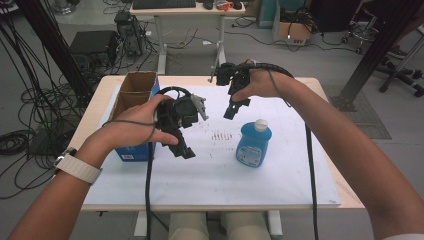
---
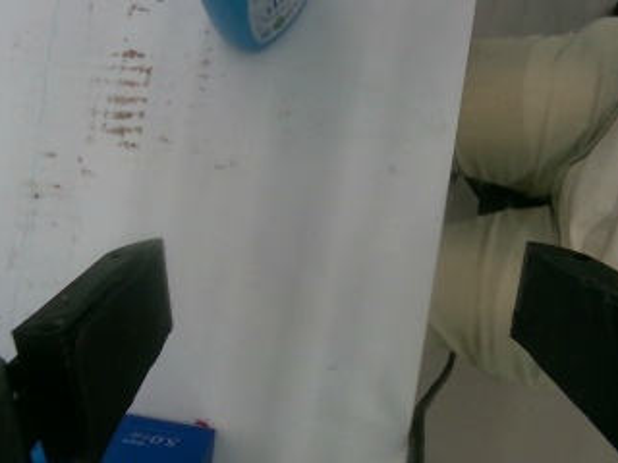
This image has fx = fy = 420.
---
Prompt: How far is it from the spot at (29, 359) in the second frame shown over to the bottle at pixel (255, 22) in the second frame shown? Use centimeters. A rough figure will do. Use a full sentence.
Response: distance from the spot at (29, 359) in the second frame shown to the bottle at pixel (255, 22) in the second frame shown is roughly 25 cm

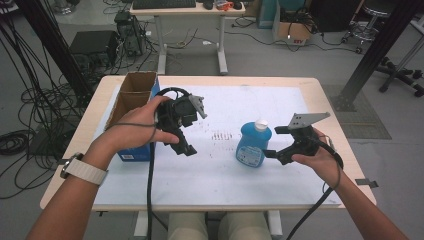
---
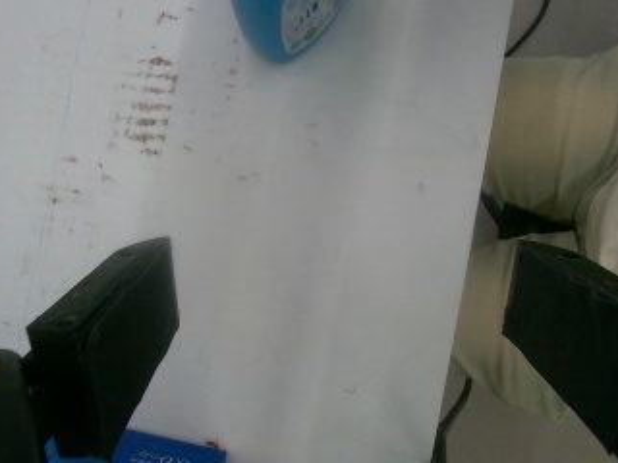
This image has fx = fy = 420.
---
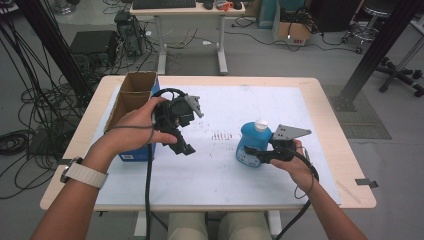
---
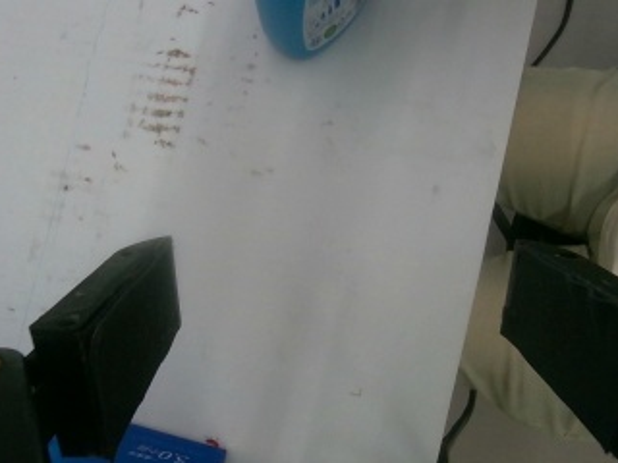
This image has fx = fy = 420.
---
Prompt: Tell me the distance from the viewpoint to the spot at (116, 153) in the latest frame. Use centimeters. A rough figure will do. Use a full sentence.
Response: The estimated depth of the spot at (116, 153) in the latest frame from the camera is 30 cm.

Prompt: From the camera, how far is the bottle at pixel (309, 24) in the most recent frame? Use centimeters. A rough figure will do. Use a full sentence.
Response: The camera depth at the bottle at pixel (309, 24) in the most recent frame is 25 cm.

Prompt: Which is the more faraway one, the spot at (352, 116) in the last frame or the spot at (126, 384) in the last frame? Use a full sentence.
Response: Seen from the camera, of the spot at (352, 116) in the last frame and the spot at (126, 384) in the last frame the further one is the spot at (352, 116) in the last frame.

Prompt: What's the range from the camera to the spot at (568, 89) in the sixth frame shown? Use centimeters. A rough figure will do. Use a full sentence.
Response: Seen from the camera, the spot at (568, 89) in the sixth frame shown lies at a depth of 41 cm.

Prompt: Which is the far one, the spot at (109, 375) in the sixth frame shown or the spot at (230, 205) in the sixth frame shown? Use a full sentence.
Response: Checking the spot at (109, 375) in the sixth frame shown against the spot at (230, 205) in the sixth frame shown, the farther from the camera turns out to be the spot at (230, 205) in the sixth frame shown.

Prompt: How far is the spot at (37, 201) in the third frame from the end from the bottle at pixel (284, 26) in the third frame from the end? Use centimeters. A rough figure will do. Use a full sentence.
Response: In the real scene, the spot at (37, 201) in the third frame from the end and the bottle at pixel (284, 26) in the third frame from the end are separated by 22 cm, point to point.

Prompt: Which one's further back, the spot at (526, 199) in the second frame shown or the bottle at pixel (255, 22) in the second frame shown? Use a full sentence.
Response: From the camera's viewpoint, the farther of the spot at (526, 199) in the second frame shown and the bottle at pixel (255, 22) in the second frame shown is the spot at (526, 199) in the second frame shown.

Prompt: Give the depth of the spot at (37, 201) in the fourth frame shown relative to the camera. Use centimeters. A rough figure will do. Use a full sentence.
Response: As far as I can tell, the spot at (37, 201) in the fourth frame shown is 30 cm from the camera.

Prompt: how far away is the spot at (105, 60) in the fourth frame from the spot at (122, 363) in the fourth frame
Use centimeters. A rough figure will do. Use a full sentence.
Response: distance from the spot at (122, 363) in the fourth frame to the spot at (105, 60) in the fourth frame is roughly 30 cm

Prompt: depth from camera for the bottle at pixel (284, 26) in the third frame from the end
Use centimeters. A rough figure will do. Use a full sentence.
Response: The bottle at pixel (284, 26) in the third frame from the end appears at a camera distance of 25 cm.

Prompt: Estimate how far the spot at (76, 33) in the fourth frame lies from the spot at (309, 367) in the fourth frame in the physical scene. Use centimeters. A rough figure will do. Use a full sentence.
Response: The distance separating the spot at (309, 367) in the fourth frame and the spot at (76, 33) in the fourth frame is roughly 30 cm.

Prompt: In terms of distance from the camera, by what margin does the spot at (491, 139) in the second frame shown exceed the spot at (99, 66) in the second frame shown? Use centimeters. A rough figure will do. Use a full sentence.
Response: The offset in depth of the spot at (491, 139) in the second frame shown relative to the spot at (99, 66) in the second frame shown is 14 cm.

